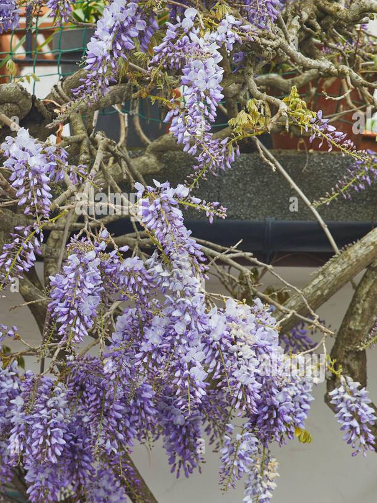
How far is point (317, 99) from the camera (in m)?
3.184
